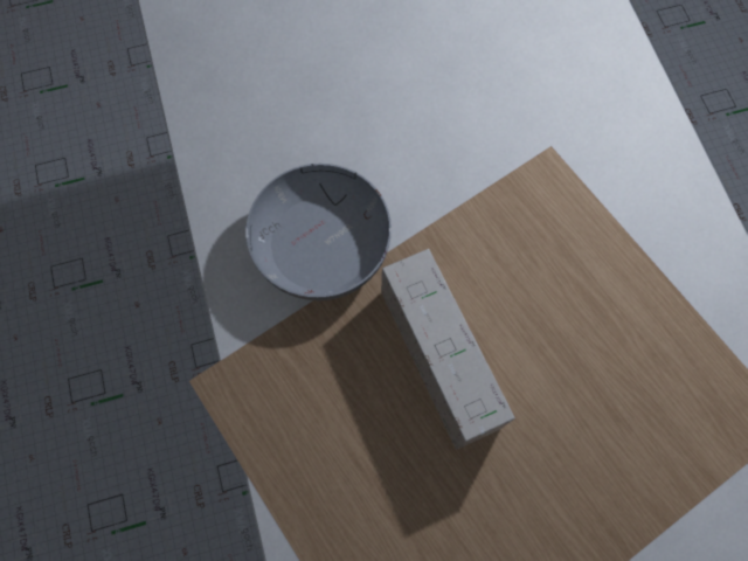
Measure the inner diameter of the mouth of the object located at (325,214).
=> 12 cm
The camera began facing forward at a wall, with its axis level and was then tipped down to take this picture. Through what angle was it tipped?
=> 71 degrees
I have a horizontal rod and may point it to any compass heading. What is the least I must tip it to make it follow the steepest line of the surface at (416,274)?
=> 0 degrees
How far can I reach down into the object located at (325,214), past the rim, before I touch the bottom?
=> 3 cm
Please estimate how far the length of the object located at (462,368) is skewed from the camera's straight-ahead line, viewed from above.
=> 25 degrees
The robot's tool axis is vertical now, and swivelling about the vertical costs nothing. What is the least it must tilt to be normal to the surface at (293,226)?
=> 0 degrees
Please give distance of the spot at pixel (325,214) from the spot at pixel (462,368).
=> 20 cm
